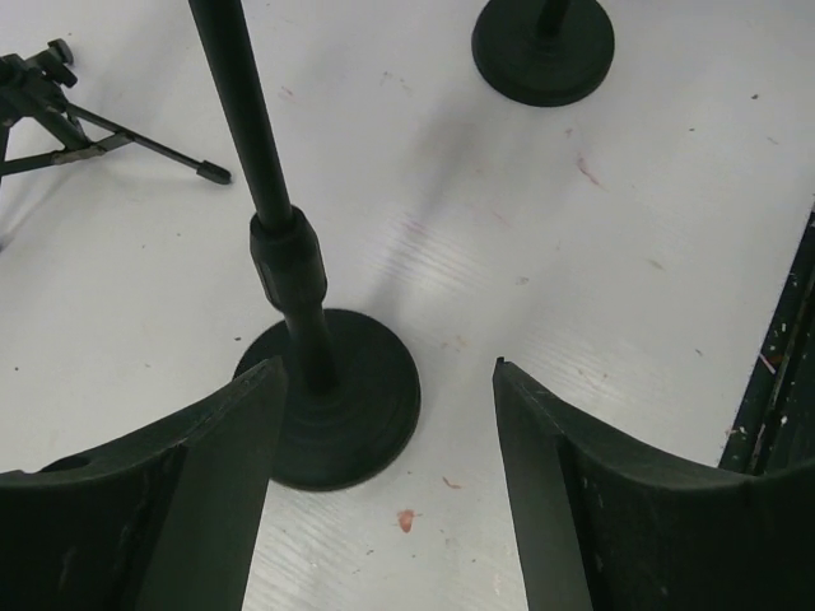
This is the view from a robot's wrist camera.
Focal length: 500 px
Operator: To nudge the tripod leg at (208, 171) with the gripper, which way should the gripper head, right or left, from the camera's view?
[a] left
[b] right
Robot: a
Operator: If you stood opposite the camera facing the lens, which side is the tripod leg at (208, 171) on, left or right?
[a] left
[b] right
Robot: b
